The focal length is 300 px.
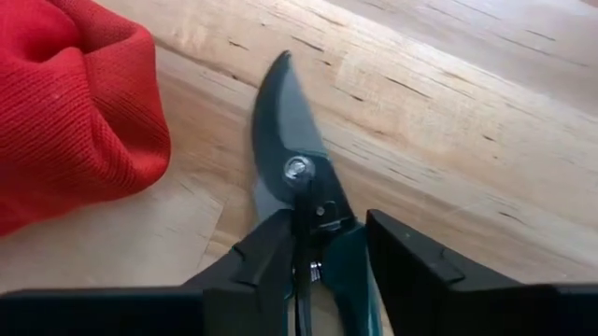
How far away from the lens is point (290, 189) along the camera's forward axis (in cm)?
11.3

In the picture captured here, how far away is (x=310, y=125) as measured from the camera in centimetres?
11.9

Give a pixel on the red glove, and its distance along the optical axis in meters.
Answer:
(64, 103), 0.070 meters

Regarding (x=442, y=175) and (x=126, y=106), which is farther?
(x=442, y=175)

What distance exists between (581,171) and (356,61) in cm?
10.6

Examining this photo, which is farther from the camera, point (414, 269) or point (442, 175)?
point (442, 175)

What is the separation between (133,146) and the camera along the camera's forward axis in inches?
3.56

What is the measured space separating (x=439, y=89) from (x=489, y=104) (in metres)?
0.022

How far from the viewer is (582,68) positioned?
0.421 ft

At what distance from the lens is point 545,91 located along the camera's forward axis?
12.8cm

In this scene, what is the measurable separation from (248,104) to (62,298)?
10.3cm

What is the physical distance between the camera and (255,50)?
0.129 m

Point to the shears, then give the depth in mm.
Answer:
(299, 202), 112 mm

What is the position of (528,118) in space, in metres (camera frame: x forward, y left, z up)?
(0.128, -0.095, 0.022)

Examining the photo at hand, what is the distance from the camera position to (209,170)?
127mm

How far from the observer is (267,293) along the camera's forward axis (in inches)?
2.55

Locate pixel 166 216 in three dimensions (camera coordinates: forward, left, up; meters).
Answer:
(0.126, 0.058, -0.020)

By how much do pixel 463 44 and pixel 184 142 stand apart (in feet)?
0.414
